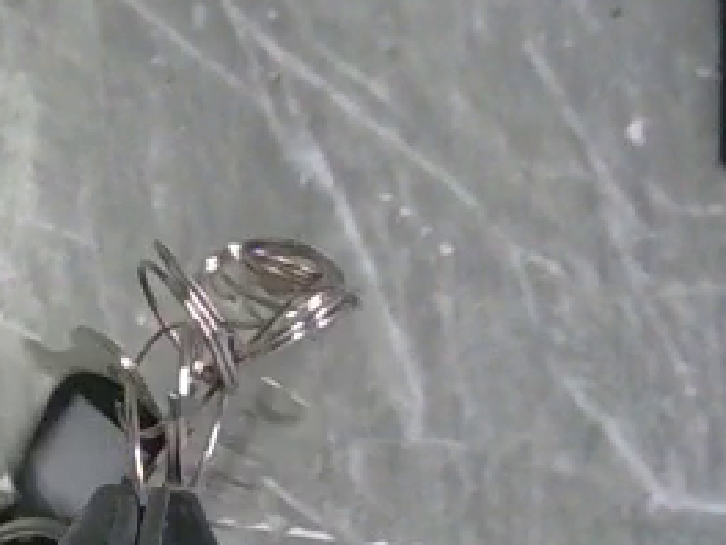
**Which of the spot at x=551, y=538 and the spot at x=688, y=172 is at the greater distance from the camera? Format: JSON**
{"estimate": "spot at x=688, y=172"}

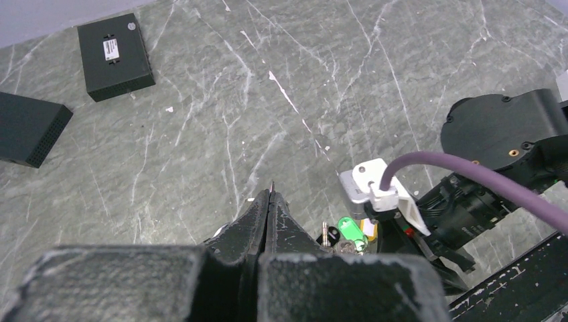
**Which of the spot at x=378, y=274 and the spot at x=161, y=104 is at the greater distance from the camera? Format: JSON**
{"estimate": "spot at x=161, y=104"}

